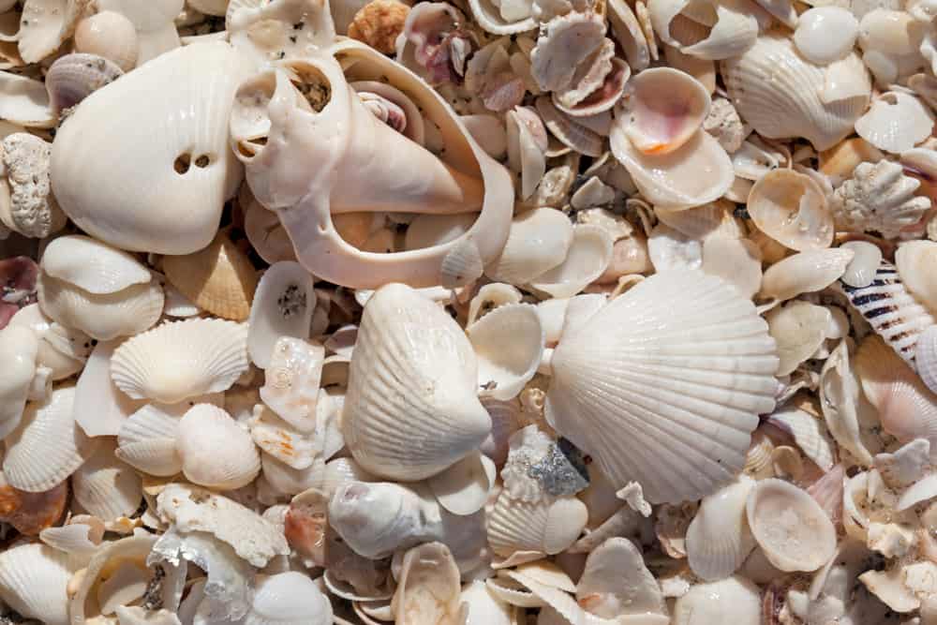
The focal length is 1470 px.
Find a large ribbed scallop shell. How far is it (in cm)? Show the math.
Position in the image: (665, 384)
Opposite edges: (596, 459), (748, 300)
Apparent size = √((748 - 596)² + (459 - 300)²) = 220 px
True size ≈ 4.4 cm
Distance = focal length · true size / apparent size = 1470 · 4.4 / 220 = 29.4 cm
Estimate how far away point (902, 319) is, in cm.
29.8
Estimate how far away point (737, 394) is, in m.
0.295
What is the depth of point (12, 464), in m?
0.295
